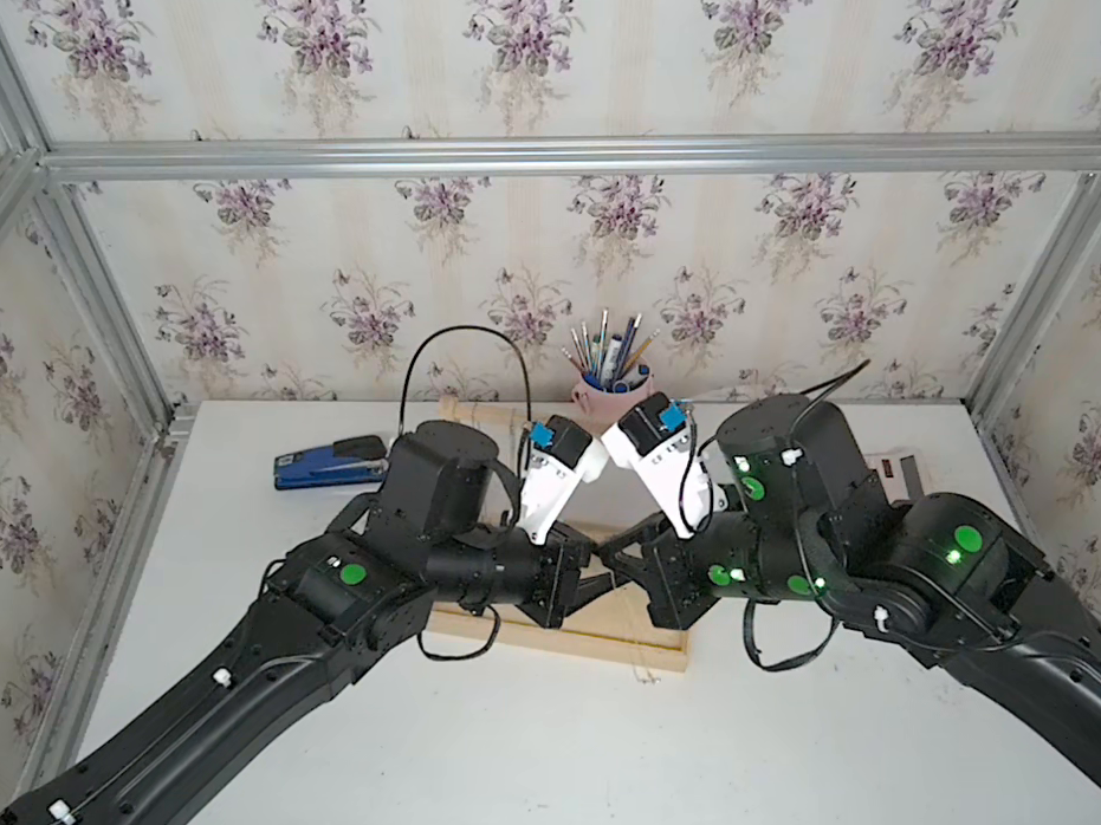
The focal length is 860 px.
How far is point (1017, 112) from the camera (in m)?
0.964
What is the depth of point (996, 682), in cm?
43.9
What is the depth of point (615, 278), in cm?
113.0
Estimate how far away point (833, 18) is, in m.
0.895
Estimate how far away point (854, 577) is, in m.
0.457
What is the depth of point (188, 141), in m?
0.961
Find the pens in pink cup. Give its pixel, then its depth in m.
(610, 362), 1.137 m
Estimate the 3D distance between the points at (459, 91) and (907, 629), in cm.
76.1
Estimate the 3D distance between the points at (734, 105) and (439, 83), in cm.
32.5
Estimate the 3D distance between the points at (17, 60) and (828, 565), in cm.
93.8
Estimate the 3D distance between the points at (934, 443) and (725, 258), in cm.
40.7
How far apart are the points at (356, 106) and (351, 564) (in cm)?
62.9
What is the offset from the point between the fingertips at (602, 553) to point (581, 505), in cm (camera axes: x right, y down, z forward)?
-1.7, -3.8, -3.0
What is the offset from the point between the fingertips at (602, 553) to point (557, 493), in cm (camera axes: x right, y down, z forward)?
-3.5, -4.6, -3.2
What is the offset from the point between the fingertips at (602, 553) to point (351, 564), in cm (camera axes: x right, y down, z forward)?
-16.4, -0.2, -12.1
